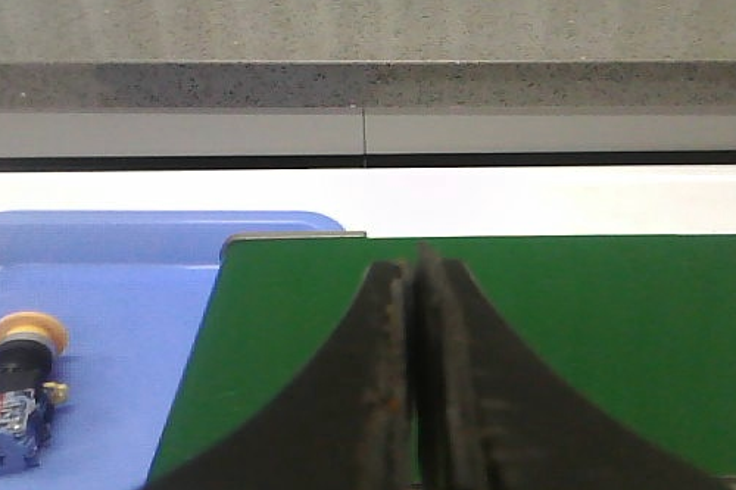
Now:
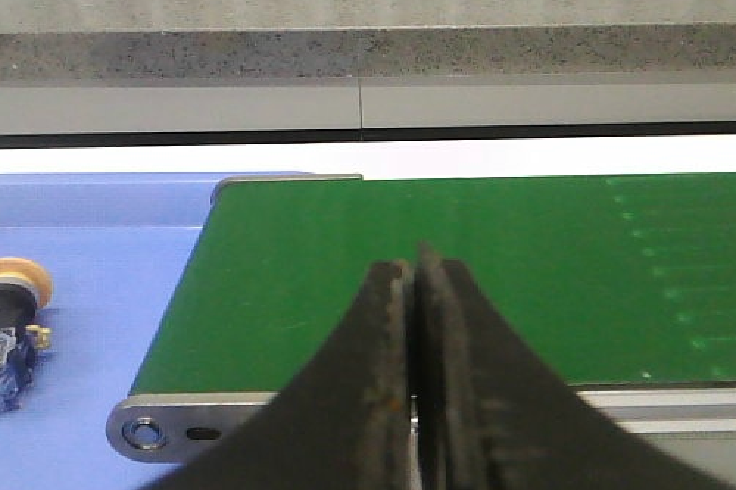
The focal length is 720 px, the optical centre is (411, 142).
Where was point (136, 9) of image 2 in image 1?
[142, 34]
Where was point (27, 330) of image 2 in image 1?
[44, 387]
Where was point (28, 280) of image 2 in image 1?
[44, 333]
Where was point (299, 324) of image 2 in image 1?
hidden
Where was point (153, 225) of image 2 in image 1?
[163, 264]
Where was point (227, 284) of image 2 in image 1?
[237, 361]
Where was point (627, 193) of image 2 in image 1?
[623, 260]
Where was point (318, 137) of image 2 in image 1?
[322, 162]
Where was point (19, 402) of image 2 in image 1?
[39, 460]
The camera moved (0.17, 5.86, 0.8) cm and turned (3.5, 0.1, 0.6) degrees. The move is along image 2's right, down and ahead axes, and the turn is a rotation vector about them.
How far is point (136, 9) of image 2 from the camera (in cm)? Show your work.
In image 1: (142, 34)
Lens distortion: small
With the camera's turn undone = (142, 34) rotated by (-3.5, -0.1, -0.6) degrees = (142, 81)
Disparity in y = 81 − 9 = 72 px
Pixels from centre = 81 − 142 = -61 px
Depth = (focal length × move down − pixels from centre × move ahead) ÷ disparity = (720 × 5.86 − (-61) × 0.8) ÷ 72 = (4219.2 − (-48.8)) ÷ 72 = 4268 ÷ 72 = 59.3 cm
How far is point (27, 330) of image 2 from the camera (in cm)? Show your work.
In image 1: (44, 387)
Lens distortion: small
With the camera's turn undone = (44, 387) rotated by (-3.5, -0.1, -0.6) degrees = (37, 441)
Disparity in y = 441 − 330 = 111 px
Pixels from centre = 441 − 142 = 299 px
Depth = (focal length × move down − pixels from centre × move ahead) ÷ disparity = (720 × 5.86 − 299 × 0.8) ÷ 111 = (4219.2 − 239.2) ÷ 111 = 3980 ÷ 111 = 35.9 cm
